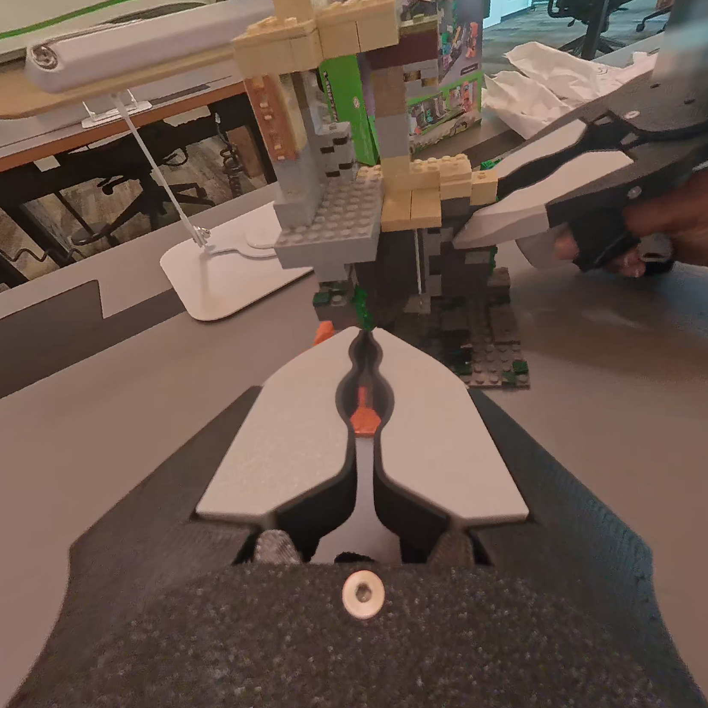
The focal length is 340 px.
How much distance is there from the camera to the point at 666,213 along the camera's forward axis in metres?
0.17

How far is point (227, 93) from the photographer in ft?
4.18

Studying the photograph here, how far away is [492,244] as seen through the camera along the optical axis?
20.1 cm

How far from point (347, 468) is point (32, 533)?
23.4 cm

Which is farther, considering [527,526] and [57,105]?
[57,105]

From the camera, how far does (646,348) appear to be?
200 millimetres

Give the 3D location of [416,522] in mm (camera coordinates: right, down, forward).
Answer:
(13, 34, 68)

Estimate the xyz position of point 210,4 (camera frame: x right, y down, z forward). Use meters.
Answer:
(-0.089, -0.220, 0.224)

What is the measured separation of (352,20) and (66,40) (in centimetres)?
18.0

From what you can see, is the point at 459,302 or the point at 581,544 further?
the point at 459,302

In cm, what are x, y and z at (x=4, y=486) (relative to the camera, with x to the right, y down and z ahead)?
(-21.9, 8.4, 22.7)

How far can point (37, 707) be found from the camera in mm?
43

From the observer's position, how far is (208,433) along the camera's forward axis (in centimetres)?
8.1

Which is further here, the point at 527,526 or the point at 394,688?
the point at 527,526

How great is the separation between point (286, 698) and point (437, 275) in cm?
22.4

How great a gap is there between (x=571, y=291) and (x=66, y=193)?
3925 millimetres

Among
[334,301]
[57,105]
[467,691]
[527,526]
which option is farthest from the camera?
[57,105]

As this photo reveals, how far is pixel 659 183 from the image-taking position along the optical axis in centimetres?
15.3

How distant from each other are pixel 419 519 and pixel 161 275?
0.39 m

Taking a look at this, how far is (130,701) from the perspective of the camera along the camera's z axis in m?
0.04

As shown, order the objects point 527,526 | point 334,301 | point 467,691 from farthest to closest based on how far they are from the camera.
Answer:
point 334,301 > point 527,526 > point 467,691

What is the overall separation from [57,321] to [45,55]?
223 mm

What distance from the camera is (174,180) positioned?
2672mm
